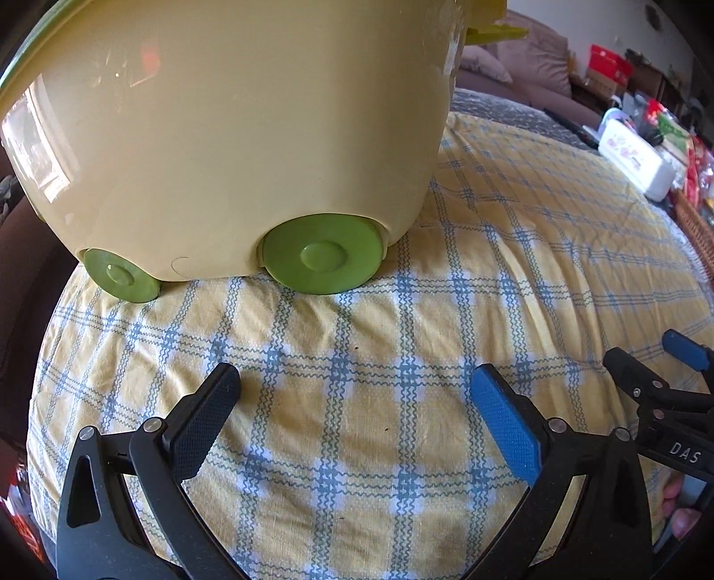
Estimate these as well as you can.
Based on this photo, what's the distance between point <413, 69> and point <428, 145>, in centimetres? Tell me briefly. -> approx 3.4 cm
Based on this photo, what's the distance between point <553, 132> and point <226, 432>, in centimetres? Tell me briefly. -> approx 63.7 cm
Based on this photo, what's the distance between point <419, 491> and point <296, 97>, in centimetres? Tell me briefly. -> approx 13.6 cm
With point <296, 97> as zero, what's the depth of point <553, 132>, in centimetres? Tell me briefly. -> 31.0 cm more distance.
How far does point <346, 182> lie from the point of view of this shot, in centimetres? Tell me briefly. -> About 8.7 cm from the camera.
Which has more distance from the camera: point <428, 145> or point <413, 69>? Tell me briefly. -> Point <428, 145> lies farther out.
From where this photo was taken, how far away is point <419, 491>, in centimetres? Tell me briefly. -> Close to 8.0 cm.
